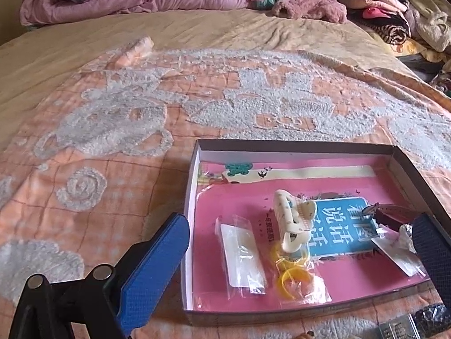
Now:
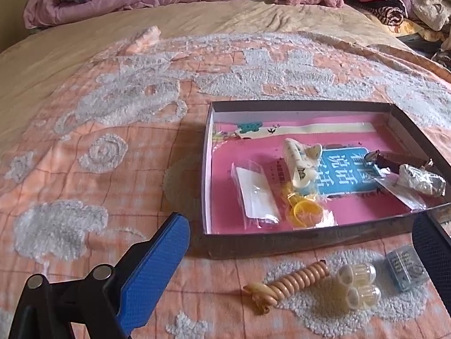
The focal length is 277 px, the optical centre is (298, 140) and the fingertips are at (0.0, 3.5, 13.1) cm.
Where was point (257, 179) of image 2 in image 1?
[244, 237]
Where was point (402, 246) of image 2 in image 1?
[396, 317]
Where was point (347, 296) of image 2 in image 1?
out of view
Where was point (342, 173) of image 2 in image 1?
[336, 230]
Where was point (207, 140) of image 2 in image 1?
[191, 185]
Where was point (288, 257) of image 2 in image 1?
[274, 327]
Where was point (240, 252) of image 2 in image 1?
[223, 319]
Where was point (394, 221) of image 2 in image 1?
[389, 294]
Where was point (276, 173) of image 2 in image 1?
[265, 229]
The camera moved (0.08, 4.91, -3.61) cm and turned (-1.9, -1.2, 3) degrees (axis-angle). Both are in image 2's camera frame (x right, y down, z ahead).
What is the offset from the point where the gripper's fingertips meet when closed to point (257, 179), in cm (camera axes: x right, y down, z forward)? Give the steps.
Same point in image 1: (244, 237)
Lens distortion: too large to triangulate
Estimated depth ≈ 30.1 cm
Right of the camera = (x - centre x) * depth / focal length = (257 - 298) * 30.1 / 277 = -4.5 cm
Down from the camera = (y - centre y) * depth / focal length = (179 - 140) * 30.1 / 277 = 4.2 cm
Offset = (right, down, depth) - fingertips = (-4.5, 4.2, 30.1) - (0.0, 3.5, 13.1) = (-4.5, 0.7, 17.0) cm
Between the fingers? no
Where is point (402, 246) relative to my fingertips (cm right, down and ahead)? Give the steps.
Same point in image 1: (396, 317)
Lens distortion: too large to triangulate
Estimated depth ≈ 25.1 cm
Right of the camera ≈ 10.5 cm
Down from the camera ≈ 10.8 cm
Offset = (right, down, depth) - fingertips = (10.5, 10.8, 25.1) - (0.0, 3.5, 13.1) = (10.5, 7.3, 12.0) cm
Between the fingers? no
